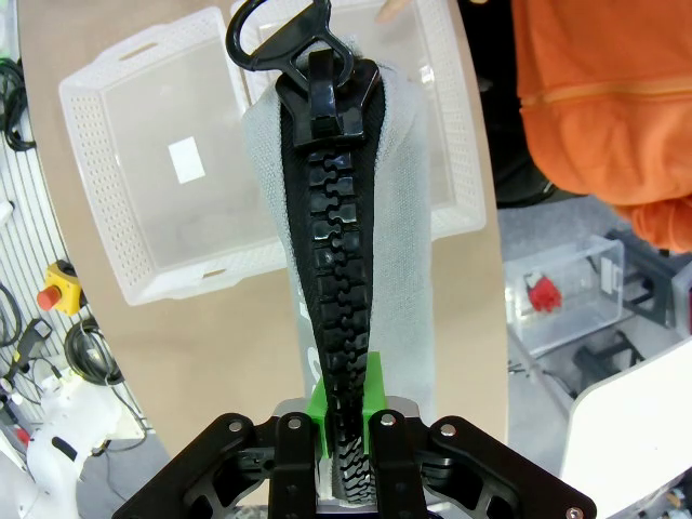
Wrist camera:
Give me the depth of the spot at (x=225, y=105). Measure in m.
0.418 m or so.
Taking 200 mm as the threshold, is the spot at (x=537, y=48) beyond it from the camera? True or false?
true
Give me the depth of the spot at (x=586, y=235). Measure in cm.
Looks like 142.4 cm.
